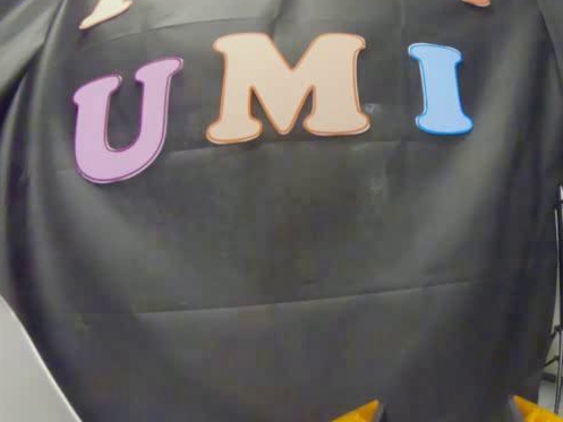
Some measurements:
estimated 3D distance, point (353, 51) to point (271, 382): 946 millimetres.
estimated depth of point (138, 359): 826 millimetres.
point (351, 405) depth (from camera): 790 millimetres.
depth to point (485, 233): 801 millimetres.
